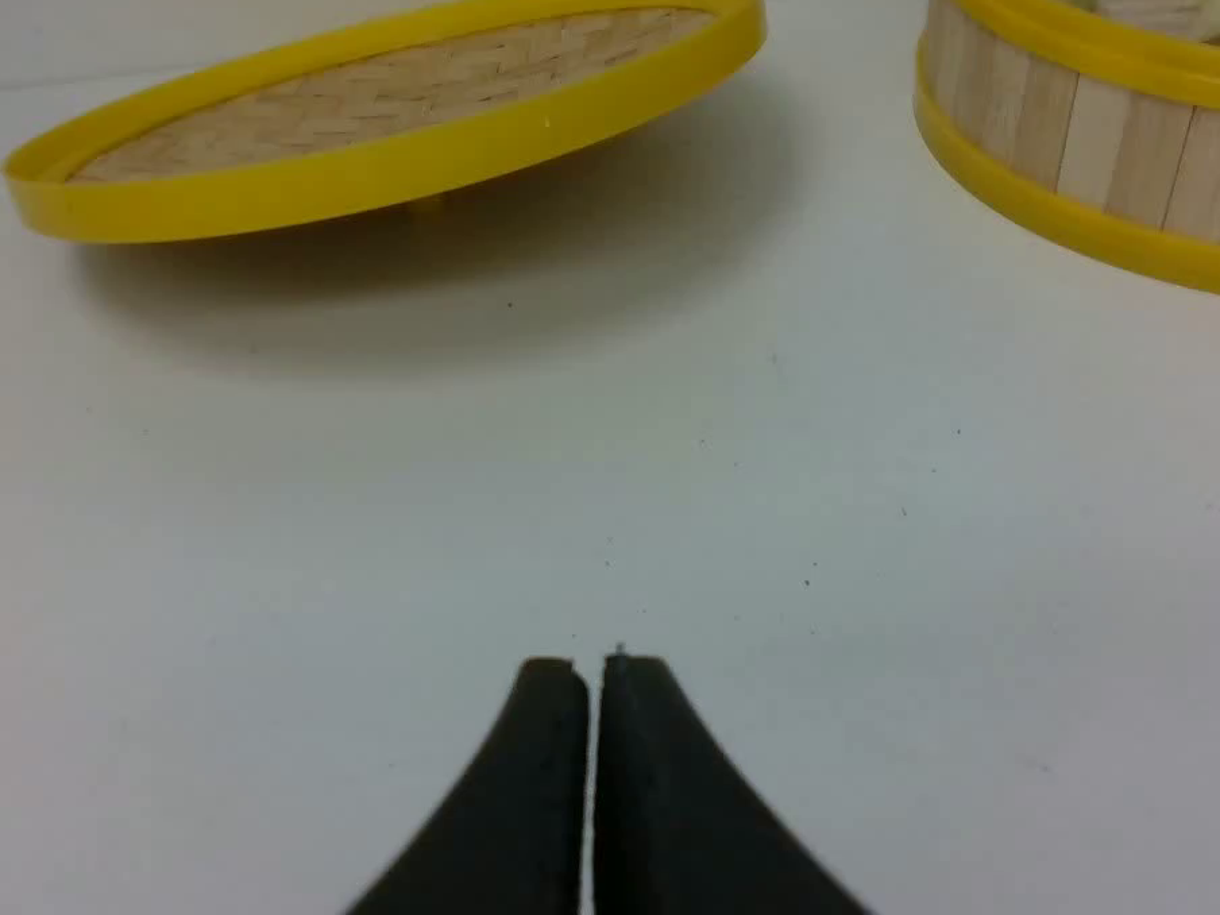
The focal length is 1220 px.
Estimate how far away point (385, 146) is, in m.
0.305
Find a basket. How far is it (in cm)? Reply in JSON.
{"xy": [1128, 146], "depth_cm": 35.5}
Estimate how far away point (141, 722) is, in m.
0.278
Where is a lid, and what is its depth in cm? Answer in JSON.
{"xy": [386, 111], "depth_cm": 45.6}
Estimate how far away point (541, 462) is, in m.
0.333
